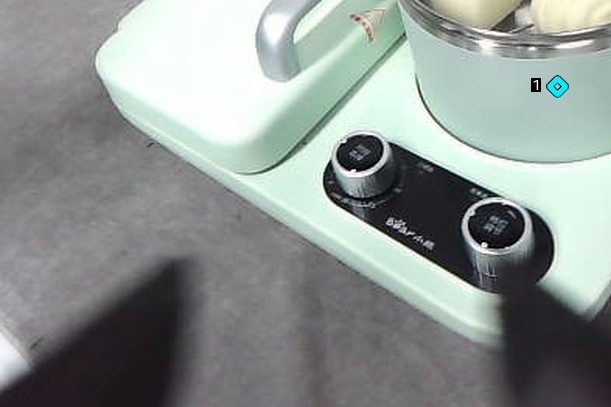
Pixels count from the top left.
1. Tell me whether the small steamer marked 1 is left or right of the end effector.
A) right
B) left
A
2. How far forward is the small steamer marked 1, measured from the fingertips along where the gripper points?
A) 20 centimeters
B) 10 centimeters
A
